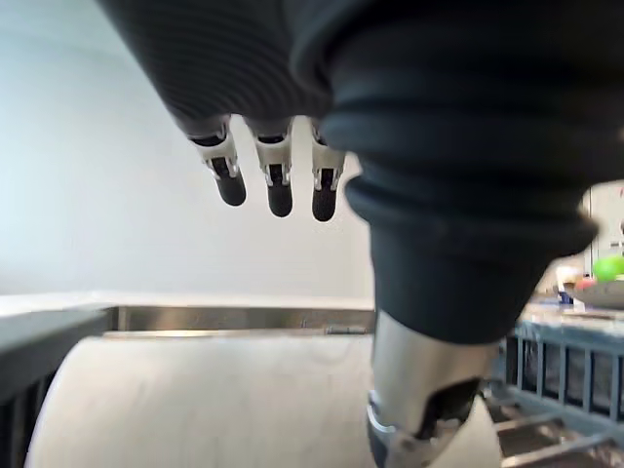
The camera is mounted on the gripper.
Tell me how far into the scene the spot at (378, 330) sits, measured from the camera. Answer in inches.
About 3.0 in.

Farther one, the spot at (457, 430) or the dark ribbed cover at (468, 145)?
Farther: the spot at (457, 430)

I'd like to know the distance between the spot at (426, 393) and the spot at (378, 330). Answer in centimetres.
Around 1.8 cm, point to point.

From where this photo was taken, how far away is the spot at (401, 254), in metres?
Depth: 0.063 m.

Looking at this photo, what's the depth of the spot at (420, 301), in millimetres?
Maybe 66 mm.

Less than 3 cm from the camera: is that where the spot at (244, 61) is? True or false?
False.

